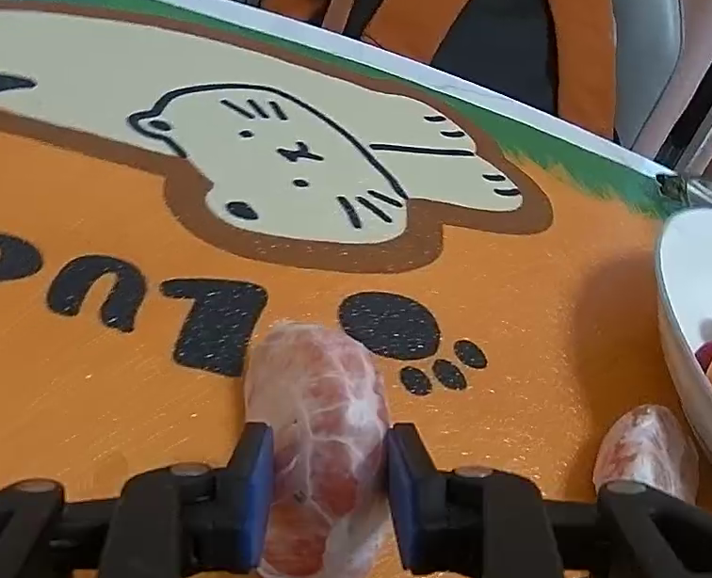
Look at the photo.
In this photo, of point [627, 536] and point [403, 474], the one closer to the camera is point [627, 536].
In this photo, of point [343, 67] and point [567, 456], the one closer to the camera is point [567, 456].
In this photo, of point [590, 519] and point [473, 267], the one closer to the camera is point [590, 519].
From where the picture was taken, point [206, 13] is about 39 cm away.
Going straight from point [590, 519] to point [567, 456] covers 13 cm.
